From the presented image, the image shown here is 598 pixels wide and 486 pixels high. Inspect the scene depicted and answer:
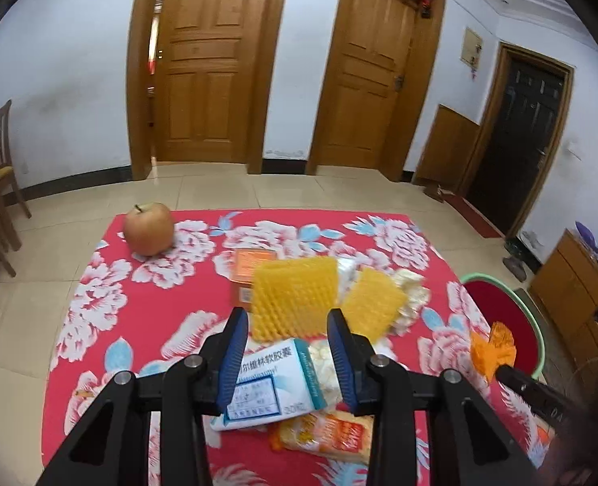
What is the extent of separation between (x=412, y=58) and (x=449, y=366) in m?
2.44

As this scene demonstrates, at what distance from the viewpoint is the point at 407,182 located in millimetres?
2292

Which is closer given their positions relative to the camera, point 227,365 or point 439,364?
point 227,365

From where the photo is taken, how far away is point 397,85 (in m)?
1.83

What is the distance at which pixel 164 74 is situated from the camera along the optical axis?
52.76 inches

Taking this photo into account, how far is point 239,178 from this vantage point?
1.70m

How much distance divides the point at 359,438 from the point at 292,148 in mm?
1839

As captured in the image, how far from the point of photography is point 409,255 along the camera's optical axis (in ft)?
1.22

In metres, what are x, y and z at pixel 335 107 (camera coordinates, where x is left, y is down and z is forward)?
(-0.313, -1.136, 1.841)

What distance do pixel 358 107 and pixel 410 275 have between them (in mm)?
2114

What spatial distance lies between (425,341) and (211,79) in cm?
196.0

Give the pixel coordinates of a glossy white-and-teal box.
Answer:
[273, 380]

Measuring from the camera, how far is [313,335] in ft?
0.76

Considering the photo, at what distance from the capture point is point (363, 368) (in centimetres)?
7.0

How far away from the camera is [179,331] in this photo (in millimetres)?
210

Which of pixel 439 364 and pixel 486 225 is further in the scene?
pixel 486 225

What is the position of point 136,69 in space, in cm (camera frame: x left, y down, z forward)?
(101.0, -111.5, 101.3)
